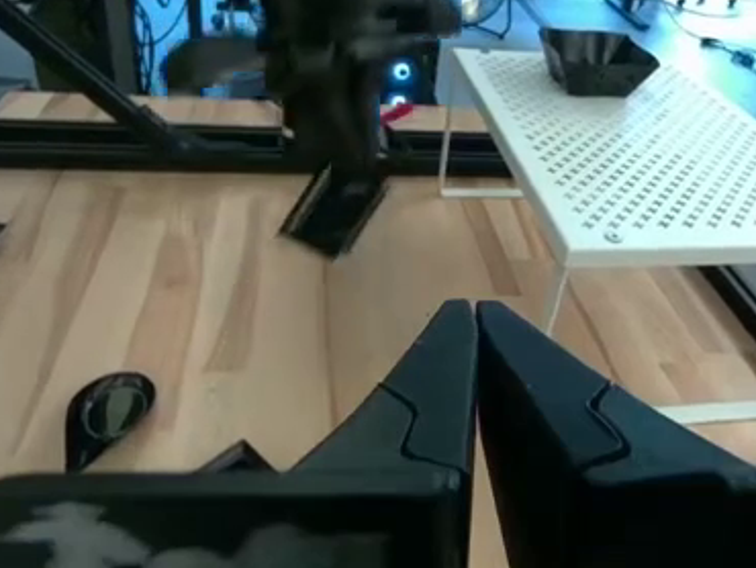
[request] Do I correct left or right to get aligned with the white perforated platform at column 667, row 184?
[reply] Right.
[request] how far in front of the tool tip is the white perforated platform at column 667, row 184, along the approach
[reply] 31.6 cm.
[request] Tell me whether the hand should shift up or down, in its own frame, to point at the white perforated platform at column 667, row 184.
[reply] Down.
